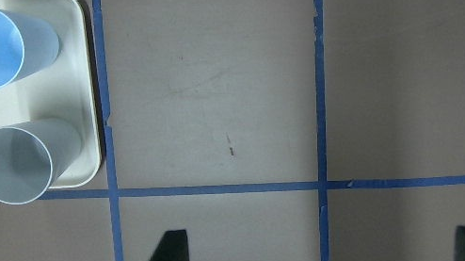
Operator: Give me the side offset to the cup at x=25, y=154, measured from the fingertips. (Unit: centimetres)
Robot: left 29.4
Operator: Along the direction of approach, how far does the cup at x=25, y=154 lie ahead of the tips? (Unit: centimetres) Just the number.
Robot: 30.2
